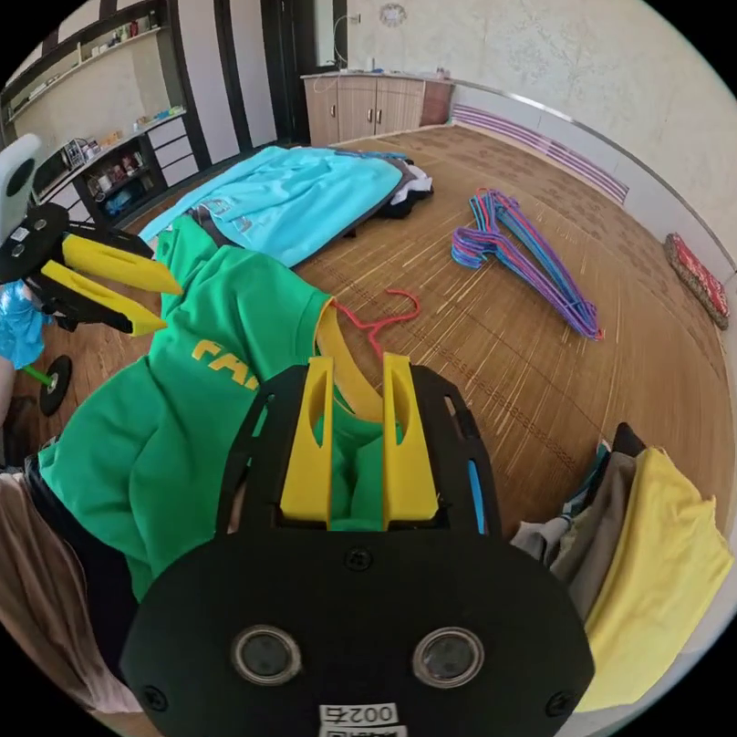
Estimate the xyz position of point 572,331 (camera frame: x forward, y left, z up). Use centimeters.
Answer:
(49.5, -48.9, 8.4)

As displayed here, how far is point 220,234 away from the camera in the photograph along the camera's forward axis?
541mm

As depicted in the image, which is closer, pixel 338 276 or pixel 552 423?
pixel 552 423

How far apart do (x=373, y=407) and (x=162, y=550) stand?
356 millimetres

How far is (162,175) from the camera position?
6.297ft

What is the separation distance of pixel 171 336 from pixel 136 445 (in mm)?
184

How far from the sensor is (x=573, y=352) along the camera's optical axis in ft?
1.53

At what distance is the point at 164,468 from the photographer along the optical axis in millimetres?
258

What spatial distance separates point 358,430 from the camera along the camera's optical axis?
356 mm

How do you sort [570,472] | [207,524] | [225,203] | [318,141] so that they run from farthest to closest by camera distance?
[318,141] > [225,203] > [570,472] > [207,524]

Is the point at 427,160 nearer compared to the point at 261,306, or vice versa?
the point at 261,306

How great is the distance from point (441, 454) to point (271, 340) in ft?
1.21

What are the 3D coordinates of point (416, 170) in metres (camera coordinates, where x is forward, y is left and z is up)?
(0.748, -0.180, 0.711)

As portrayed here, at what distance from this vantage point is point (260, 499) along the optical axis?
6.0cm

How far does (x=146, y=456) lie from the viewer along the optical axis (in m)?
0.26

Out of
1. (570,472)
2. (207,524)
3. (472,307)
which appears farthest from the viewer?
(472,307)

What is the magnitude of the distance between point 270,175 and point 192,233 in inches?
15.52

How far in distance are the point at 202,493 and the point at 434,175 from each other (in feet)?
3.91

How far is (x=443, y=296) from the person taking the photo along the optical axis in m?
0.50

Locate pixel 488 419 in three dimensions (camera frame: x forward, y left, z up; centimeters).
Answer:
(38.9, -19.6, -8.3)

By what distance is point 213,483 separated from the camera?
0.938 ft

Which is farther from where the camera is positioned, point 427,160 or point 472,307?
point 427,160

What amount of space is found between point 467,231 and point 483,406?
1.265ft
